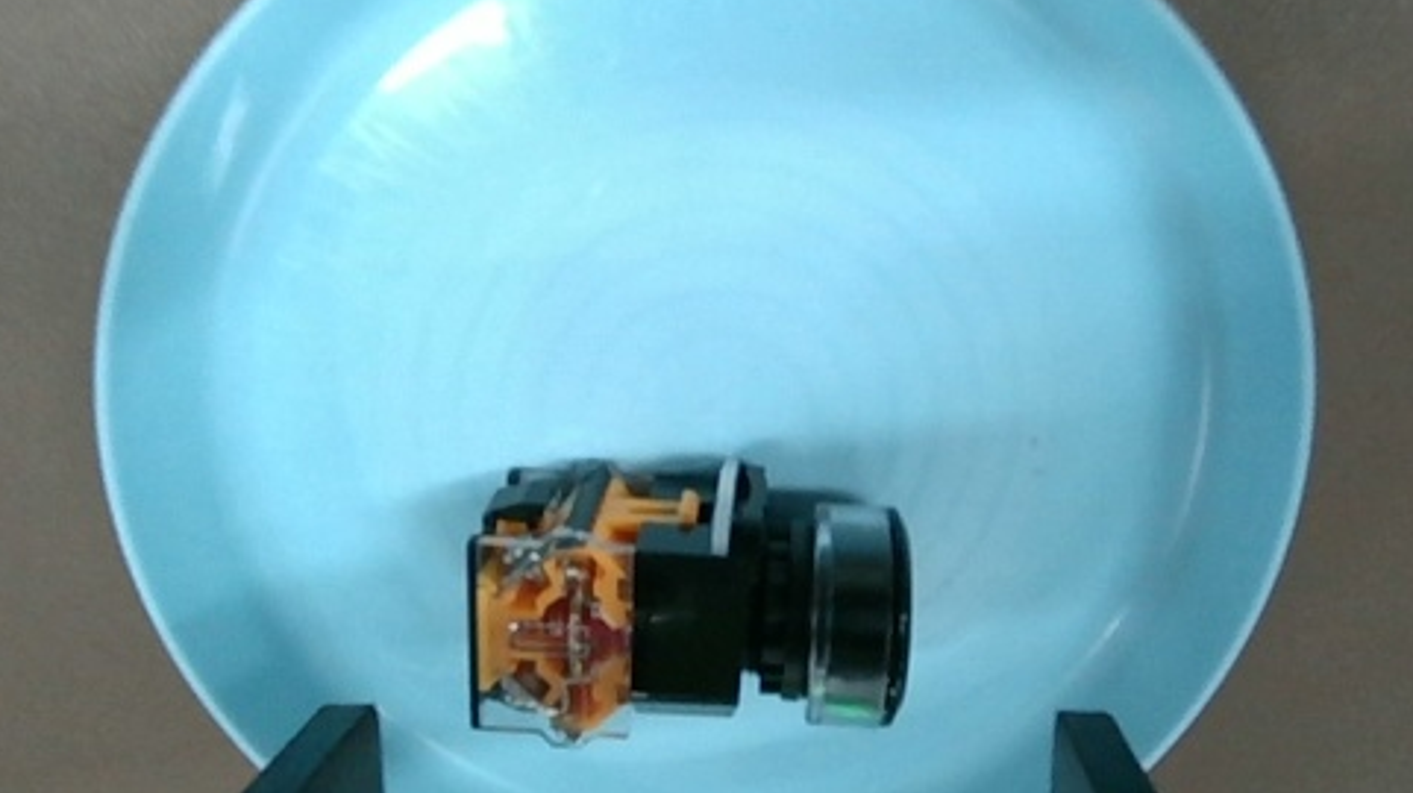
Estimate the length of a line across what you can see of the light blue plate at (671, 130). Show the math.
Physical span ≈ 18.3 cm
Opposite edges: (98, 377), (1311, 377)
Span in the image = 1311 − 98 = 1213 px
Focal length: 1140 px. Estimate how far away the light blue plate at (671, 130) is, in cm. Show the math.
Depth = focal length × physical span ÷ span in the image = 1140 × 18.3 ÷ 1213 = 17.2 cm
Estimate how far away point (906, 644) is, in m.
0.17
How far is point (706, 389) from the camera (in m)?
0.19
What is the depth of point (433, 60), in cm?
17.1
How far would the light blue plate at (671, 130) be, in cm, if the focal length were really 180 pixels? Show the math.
Depth = focal length × physical span ÷ span in the image = 180 × 18.3 ÷ 1213 = 2.7 cm
